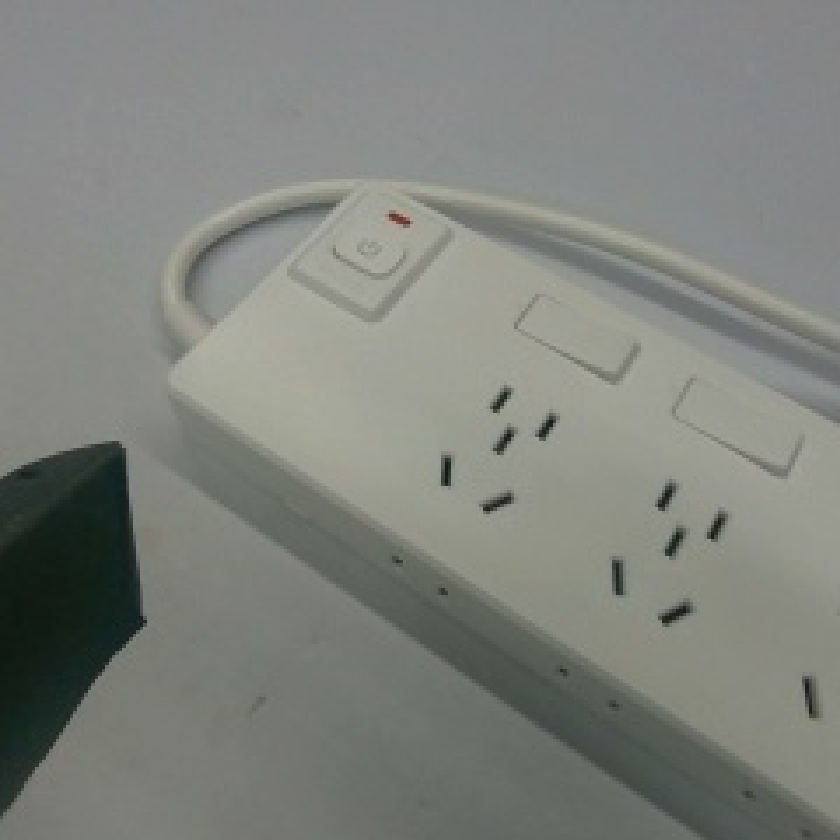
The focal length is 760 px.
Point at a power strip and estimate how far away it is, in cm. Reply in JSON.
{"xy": [610, 505], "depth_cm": 17.1}
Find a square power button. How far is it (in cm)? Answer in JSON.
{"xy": [365, 260], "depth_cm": 19.8}
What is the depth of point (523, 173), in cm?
25.3
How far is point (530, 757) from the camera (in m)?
0.17
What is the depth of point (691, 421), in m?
0.18
